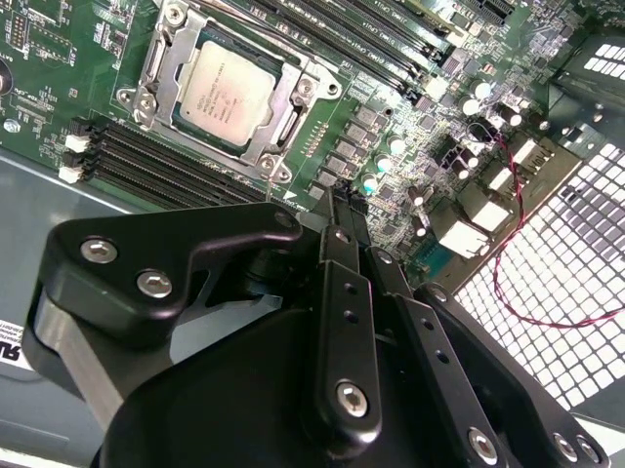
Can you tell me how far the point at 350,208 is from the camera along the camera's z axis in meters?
0.153

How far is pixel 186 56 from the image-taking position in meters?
0.186

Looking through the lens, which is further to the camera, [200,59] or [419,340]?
[200,59]

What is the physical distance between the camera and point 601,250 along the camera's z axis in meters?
0.155

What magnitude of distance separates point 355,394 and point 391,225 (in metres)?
0.186

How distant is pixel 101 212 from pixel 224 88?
0.344 feet

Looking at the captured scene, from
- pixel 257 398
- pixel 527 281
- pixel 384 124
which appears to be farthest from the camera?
pixel 384 124

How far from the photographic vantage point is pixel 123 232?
78mm

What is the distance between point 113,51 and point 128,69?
1.0 centimetres

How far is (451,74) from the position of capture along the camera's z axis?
180 mm

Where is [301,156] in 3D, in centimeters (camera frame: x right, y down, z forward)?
(-0.6, -4.3, 22.0)

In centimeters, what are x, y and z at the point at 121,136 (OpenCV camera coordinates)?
(-10.5, -5.3, 21.2)

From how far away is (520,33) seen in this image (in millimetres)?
185

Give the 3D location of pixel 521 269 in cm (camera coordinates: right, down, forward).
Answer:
(10.3, 1.8, 18.8)

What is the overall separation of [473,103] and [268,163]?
0.367 feet

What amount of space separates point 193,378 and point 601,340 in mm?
149

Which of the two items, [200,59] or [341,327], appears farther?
[200,59]

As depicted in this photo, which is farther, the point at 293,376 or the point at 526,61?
the point at 526,61

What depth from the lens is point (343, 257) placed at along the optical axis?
11.2cm

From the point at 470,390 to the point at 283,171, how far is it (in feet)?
0.552

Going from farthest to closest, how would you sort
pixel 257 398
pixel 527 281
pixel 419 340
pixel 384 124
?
pixel 384 124 → pixel 527 281 → pixel 419 340 → pixel 257 398

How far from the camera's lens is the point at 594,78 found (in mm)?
172

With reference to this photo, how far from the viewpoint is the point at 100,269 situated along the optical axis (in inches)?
2.67
